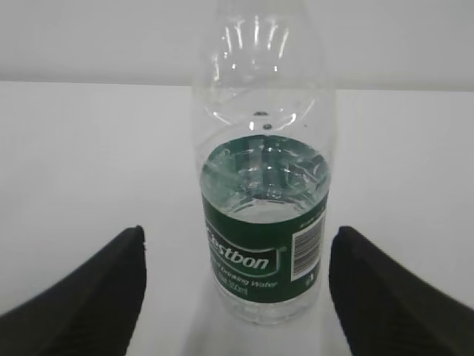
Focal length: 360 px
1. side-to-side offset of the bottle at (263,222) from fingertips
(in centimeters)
right 1.1 centimeters
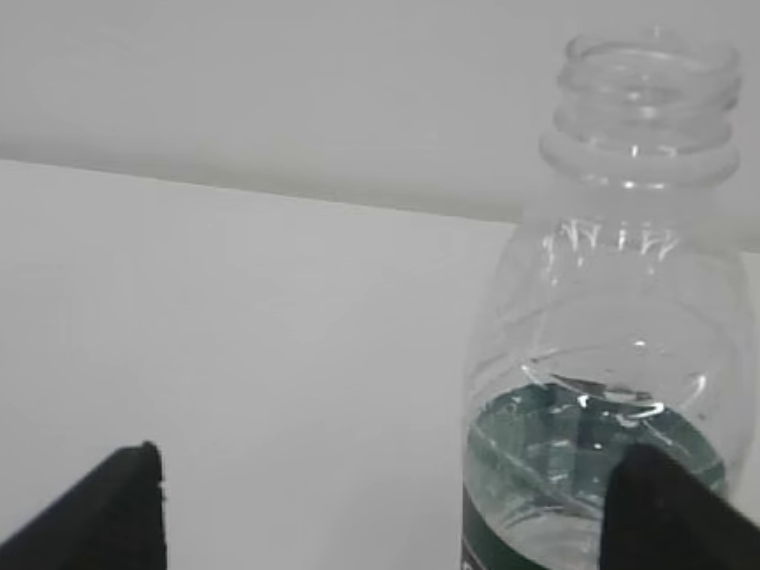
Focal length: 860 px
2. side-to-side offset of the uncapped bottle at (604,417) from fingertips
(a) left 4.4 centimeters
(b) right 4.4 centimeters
(b)
